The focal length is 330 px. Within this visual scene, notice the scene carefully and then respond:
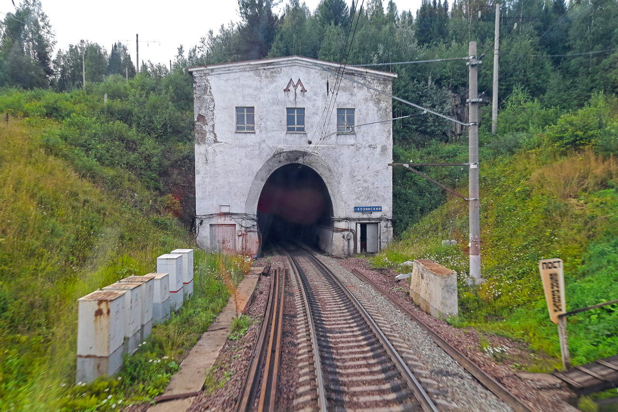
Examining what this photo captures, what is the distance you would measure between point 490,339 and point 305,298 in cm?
468

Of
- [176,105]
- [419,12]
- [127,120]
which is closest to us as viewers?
[127,120]

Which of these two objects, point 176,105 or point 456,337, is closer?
point 456,337

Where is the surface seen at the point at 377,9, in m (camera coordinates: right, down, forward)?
(8.86, -25.25, 42.44)

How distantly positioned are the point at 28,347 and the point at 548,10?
4796cm

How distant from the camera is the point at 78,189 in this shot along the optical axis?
10.9m

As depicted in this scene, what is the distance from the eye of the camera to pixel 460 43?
34.4 meters

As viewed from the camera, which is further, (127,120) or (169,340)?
(127,120)

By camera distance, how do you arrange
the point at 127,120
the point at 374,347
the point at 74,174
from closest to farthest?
the point at 374,347
the point at 74,174
the point at 127,120

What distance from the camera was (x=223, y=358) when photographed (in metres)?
5.77

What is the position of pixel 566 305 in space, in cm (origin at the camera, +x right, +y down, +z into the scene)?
(520, 202, 666)

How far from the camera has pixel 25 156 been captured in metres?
11.3

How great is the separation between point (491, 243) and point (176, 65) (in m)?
34.7

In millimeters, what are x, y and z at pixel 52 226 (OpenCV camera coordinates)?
(-6202, 503, 7977)

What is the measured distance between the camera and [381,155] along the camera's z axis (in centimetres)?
1870

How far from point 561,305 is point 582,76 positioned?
27464 millimetres

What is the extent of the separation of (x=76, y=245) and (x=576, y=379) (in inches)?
397

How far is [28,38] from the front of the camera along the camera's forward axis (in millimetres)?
35062

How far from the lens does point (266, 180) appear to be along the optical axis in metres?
18.7

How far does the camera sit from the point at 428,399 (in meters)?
4.20

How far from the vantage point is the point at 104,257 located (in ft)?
26.5

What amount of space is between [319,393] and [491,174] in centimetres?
1537

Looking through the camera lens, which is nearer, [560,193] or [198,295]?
[198,295]
